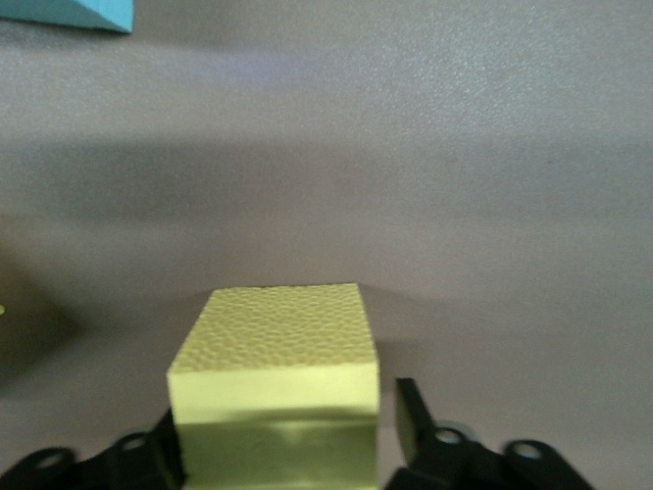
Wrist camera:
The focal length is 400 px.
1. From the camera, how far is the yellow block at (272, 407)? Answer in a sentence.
The estimated depth of the yellow block at (272, 407) from the camera is 11.1 cm.
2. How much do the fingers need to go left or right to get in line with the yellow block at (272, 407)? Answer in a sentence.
For the fingers to line up with the yellow block at (272, 407), the hand should shift 0.5 cm left.
